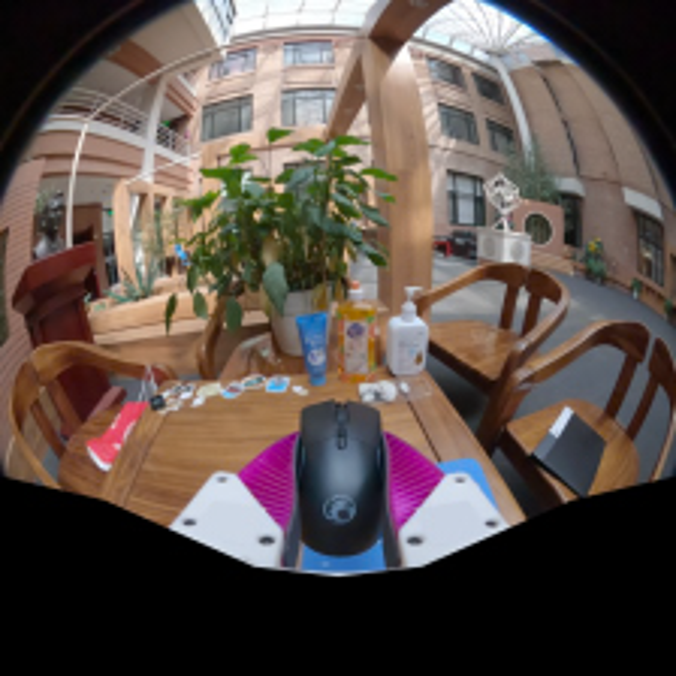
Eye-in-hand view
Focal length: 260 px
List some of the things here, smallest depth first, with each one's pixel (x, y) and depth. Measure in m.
- orange liquid bottle: [357, 318]; 0.519 m
- blue tube: [312, 327]; 0.535 m
- white pump bottle: [408, 336]; 0.551 m
- small sticker: [206, 390]; 0.562 m
- small sticker: [233, 390]; 0.565 m
- small sticker: [276, 384]; 0.588 m
- small sticker: [255, 381]; 0.600 m
- wooden chair: [212, 348]; 0.906 m
- wooden chair: [487, 354]; 0.963 m
- white metal sculpture: [502, 191]; 4.348 m

